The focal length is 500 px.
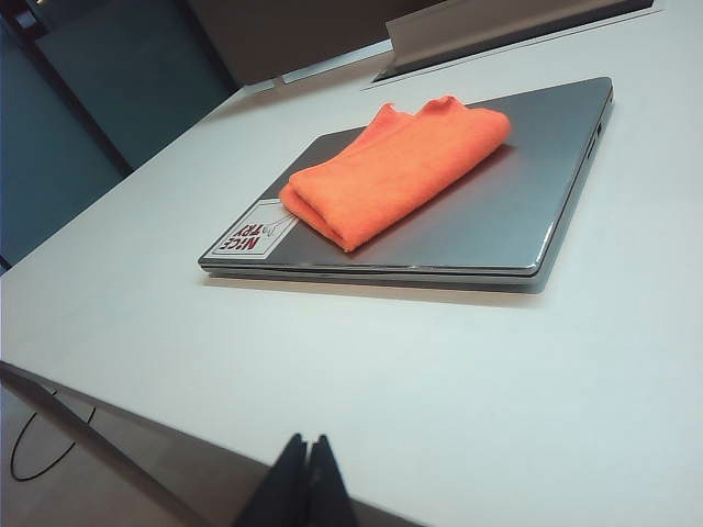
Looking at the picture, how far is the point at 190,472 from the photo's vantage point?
4.395ft

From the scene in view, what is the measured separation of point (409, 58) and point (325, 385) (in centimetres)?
61.9

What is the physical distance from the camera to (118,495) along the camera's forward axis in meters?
1.429

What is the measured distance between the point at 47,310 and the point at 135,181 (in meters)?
0.381

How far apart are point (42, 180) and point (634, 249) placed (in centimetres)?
306.6

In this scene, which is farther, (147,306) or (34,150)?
(34,150)

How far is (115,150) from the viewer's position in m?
2.944

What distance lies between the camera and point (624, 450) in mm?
197

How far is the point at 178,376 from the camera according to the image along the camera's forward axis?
37.2cm

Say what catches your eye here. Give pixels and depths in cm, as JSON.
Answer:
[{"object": "orange rag", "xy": [395, 169], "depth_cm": 39.4}]

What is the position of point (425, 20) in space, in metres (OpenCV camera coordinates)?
(0.100, -0.355, 0.737)

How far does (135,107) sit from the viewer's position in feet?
10.039

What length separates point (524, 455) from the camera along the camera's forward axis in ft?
0.699

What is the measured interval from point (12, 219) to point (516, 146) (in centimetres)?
292.8

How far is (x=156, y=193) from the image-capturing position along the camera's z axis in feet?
2.623

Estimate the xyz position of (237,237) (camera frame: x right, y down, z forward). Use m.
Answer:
(-0.114, -0.023, 0.474)

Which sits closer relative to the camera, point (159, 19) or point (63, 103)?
point (63, 103)

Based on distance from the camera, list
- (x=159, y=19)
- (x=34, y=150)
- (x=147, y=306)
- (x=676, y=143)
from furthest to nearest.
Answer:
(x=159, y=19), (x=34, y=150), (x=147, y=306), (x=676, y=143)
